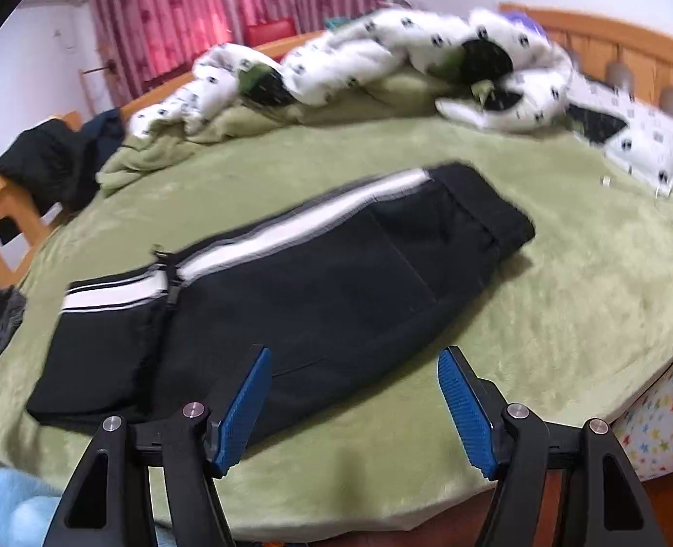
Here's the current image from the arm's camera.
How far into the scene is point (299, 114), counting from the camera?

71.7 cm

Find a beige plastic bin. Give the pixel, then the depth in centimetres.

no beige plastic bin in view

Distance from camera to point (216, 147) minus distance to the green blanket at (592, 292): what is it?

55.3 cm

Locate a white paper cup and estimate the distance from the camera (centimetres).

white paper cup not found

